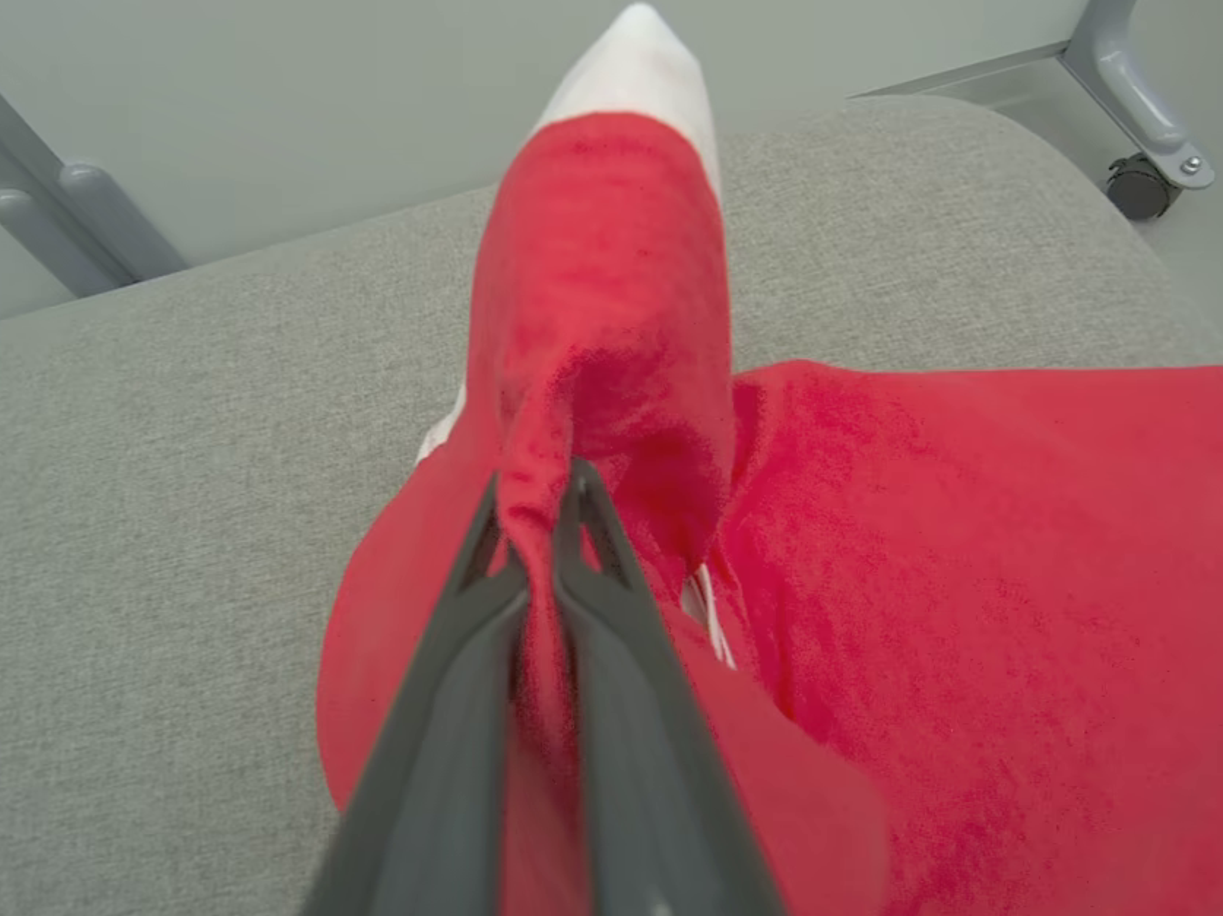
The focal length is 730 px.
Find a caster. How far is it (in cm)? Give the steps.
Location: (1137, 186)
Edge pixels: (1112, 162), (1164, 214)
Size in the image = √((1164 − 1112)² + (214 − 162)²) = 74 px
Real size ≈ 7.1 cm
Distance from the camera = focal length × real size ÷ size in the image = 730 × 7.1 ÷ 74 = 70.0 cm
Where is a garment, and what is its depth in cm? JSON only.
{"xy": [970, 557], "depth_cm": 19.2}
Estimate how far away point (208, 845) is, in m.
0.208
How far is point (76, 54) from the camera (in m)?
0.516
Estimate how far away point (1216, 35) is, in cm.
73.7
